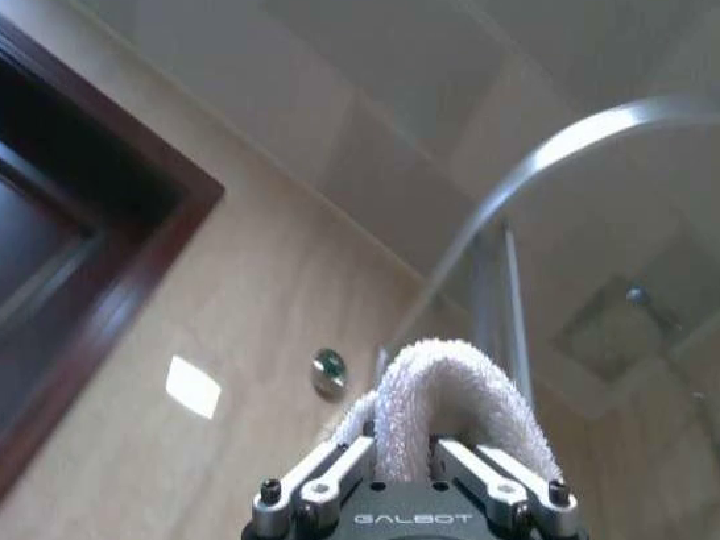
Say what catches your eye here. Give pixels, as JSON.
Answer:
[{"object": "towel", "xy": [431, 391]}]

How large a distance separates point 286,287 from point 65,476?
1.824 feet

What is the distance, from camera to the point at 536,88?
1.081 metres

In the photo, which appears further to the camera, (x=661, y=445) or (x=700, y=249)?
(x=661, y=445)

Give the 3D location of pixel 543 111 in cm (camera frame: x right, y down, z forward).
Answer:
(47.5, -30.6, 109.9)

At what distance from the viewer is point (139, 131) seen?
1167mm

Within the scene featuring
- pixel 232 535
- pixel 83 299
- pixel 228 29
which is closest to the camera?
pixel 232 535

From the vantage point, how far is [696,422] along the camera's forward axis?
1137mm

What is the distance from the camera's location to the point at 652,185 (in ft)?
3.314

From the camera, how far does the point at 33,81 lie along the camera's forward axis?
42.81 inches

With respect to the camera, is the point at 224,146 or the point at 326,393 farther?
the point at 224,146

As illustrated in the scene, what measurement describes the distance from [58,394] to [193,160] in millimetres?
607

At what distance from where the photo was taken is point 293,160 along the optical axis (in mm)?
1337

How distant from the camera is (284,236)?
1.214 m

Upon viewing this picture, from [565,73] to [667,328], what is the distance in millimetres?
602

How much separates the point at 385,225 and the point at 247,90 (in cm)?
50.3

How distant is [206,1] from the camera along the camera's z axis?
3.918 ft

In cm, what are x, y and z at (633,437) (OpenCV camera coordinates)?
(82.6, 38.0, 124.2)
